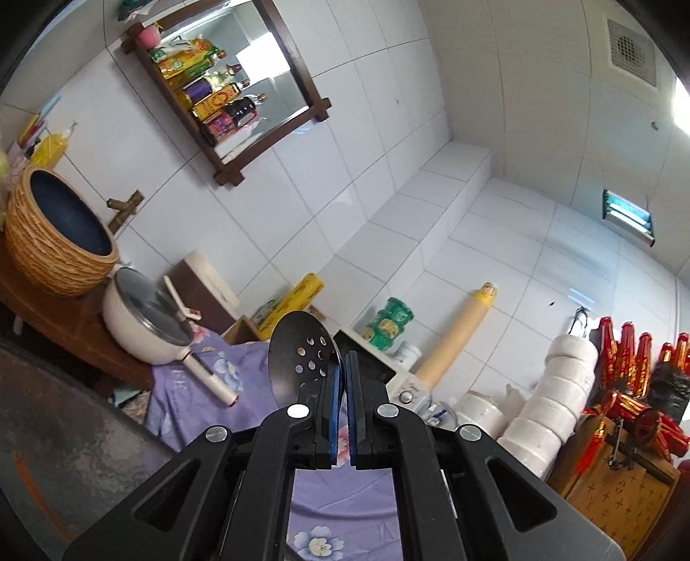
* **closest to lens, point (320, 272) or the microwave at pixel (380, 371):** The microwave at pixel (380, 371)
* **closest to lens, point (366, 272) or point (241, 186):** Point (241, 186)
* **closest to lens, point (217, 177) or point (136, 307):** Point (136, 307)
